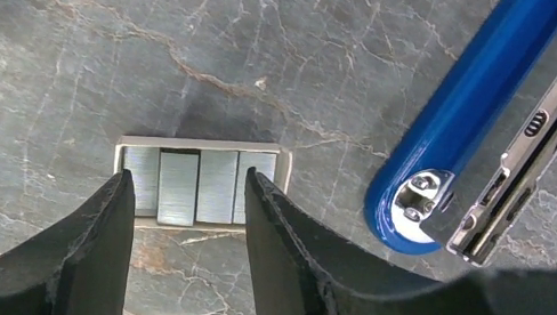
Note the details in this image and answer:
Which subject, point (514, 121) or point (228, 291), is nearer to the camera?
point (514, 121)

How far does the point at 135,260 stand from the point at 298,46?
99mm

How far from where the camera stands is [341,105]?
0.594ft

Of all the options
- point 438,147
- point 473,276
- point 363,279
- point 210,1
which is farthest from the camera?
point 438,147

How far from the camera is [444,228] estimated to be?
0.168 meters

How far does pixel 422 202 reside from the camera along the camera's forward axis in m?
0.185

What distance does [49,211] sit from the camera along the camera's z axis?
0.556 ft

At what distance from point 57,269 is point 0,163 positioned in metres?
0.109

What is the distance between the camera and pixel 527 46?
0.176 metres

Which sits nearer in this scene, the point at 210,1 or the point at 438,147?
the point at 210,1

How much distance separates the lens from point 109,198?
11.3 cm

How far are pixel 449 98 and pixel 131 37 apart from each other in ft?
0.365

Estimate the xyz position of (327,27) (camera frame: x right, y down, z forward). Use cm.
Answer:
(1.6, -4.5, 17.2)

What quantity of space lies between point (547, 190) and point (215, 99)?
0.437 feet

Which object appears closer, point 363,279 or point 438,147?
point 363,279

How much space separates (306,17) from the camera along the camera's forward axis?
169 mm

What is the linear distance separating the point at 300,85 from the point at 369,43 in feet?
0.090

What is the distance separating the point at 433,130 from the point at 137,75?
0.104m

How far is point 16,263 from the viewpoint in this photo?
7.6cm

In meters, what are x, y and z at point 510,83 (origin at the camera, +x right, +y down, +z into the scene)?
(0.075, -0.025, 0.176)

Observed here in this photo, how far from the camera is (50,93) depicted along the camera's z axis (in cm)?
15.8

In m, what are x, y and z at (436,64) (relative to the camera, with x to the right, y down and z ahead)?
(0.055, -0.033, 0.184)

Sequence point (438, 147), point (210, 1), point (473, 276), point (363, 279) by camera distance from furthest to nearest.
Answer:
point (438, 147) → point (210, 1) → point (363, 279) → point (473, 276)
